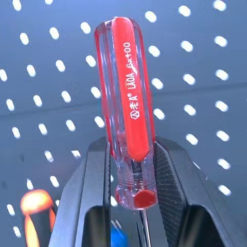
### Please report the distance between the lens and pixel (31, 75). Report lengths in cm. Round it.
17 cm

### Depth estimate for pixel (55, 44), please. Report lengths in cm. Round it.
16 cm

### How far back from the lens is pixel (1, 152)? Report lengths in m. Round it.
0.18 m

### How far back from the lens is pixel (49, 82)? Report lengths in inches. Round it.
7 in

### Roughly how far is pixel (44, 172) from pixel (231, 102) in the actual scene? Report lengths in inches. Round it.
7 in

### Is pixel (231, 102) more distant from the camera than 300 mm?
no

